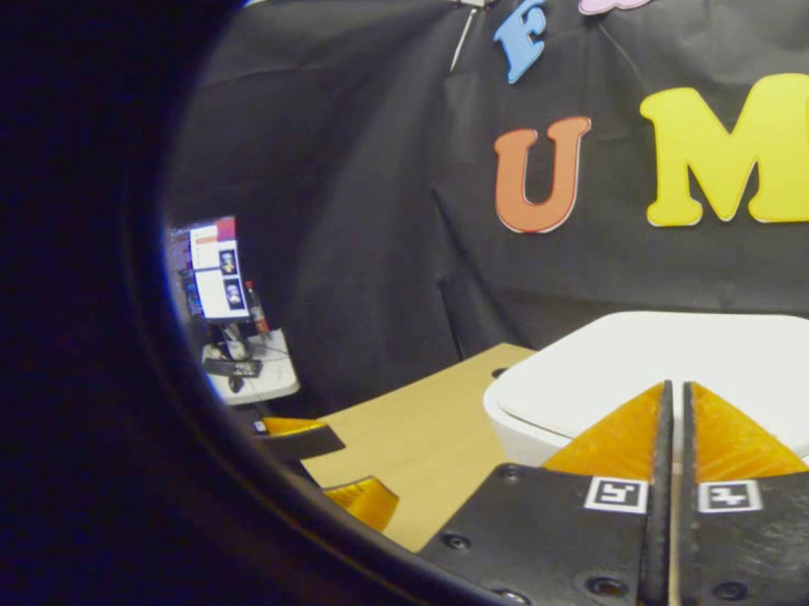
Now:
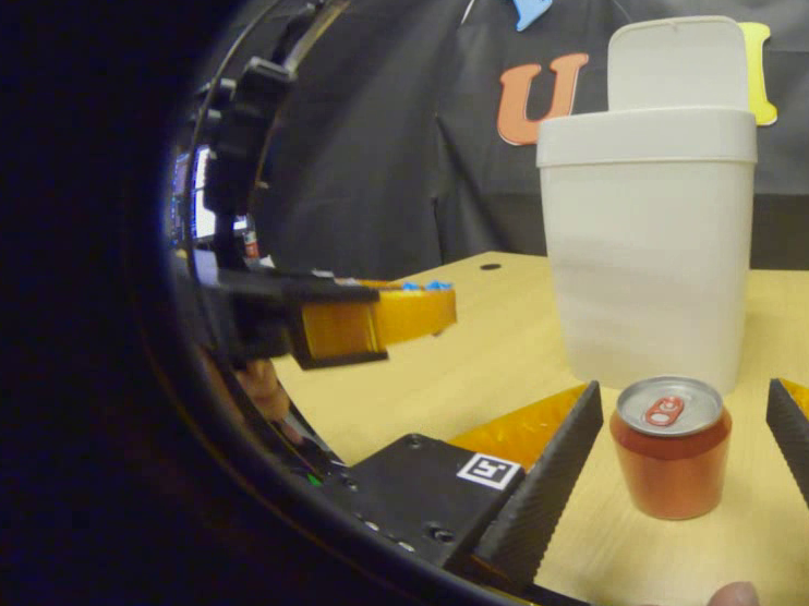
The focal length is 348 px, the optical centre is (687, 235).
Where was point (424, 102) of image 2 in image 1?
[417, 172]
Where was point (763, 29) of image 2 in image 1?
out of view
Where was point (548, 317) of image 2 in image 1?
hidden
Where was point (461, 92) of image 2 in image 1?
[455, 159]
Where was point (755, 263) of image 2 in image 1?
hidden
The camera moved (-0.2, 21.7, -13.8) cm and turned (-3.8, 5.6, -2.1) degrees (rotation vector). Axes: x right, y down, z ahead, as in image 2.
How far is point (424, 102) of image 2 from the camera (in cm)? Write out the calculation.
Same point in image 1: (417, 172)
Lens distortion: too large to triangulate
Estimated depth: about 87.1 cm
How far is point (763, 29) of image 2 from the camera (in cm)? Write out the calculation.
Same point in image 1: out of view, so can't triangulate
Estimated depth: about 68.7 cm
